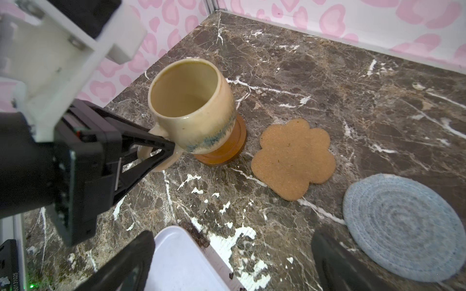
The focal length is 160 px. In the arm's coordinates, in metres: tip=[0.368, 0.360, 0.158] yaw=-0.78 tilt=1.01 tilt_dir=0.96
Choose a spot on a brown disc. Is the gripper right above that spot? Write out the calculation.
Brown disc: pixel (227, 148)
Spot straight below the gripper: (258, 241)
Error right in the image ≈ -0.039 m
Error up in the image ≈ 0.127 m
Image right, in the arm's axes = (cos(yaw), sin(yaw)) = (cos(-0.78), sin(-0.78)) = (0.711, -0.703)
Image up, in the arm's axes = (-sin(yaw), cos(yaw)) = (0.703, 0.711)
Move = error right × image right + error up × image up = -0.039 × (0.711, -0.703) + 0.127 × (0.703, 0.711) = (0.062, 0.118) m
New position = tip + move = (0.368, 0.360) + (0.062, 0.118) = (0.430, 0.478) m
Distance to move = √(0.062² + 0.118²) = 0.133 m
Lined up (within 0.02 m)? 0.133 ≥ 0.02, so no
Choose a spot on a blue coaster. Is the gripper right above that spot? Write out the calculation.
Blue coaster: pixel (403, 227)
Spot straight below the gripper: (258, 241)
Error right in the image ≈ 0.166 m
Error up in the image ≈ 0.012 m
Image right, in the arm's axes = (cos(yaw), sin(yaw)) = (cos(-0.78), sin(-0.78)) = (0.711, -0.703)
Image up, in the arm's axes = (-sin(yaw), cos(yaw)) = (0.703, 0.711)
Move = error right × image right + error up × image up = 0.166 × (0.711, -0.703) + 0.012 × (0.703, 0.711) = (0.126, -0.108) m
New position = tip + move = (0.368, 0.360) + (0.126, -0.108) = (0.494, 0.252) m
Distance to move = √(0.126² + (-0.108)²) = 0.166 m
Lined up (within 0.02 m)? 0.166 ≥ 0.02, so no
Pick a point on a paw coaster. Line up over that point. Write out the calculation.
Paw coaster: pixel (292, 159)
Spot straight below the gripper: (258, 241)
Error right in the image ≈ 0.062 m
Error up in the image ≈ 0.102 m
Image right, in the arm's axes = (cos(yaw), sin(yaw)) = (cos(-0.78), sin(-0.78)) = (0.711, -0.703)
Image up, in the arm's axes = (-sin(yaw), cos(yaw)) = (0.703, 0.711)
Move = error right × image right + error up × image up = 0.062 × (0.711, -0.703) + 0.102 × (0.703, 0.711) = (0.116, 0.029) m
New position = tip + move = (0.368, 0.360) + (0.116, 0.029) = (0.484, 0.389) m
Distance to move = √(0.116² + 0.029²) = 0.120 m
Already lined up (within 0.02 m)? 0.120 ≥ 0.02, so no
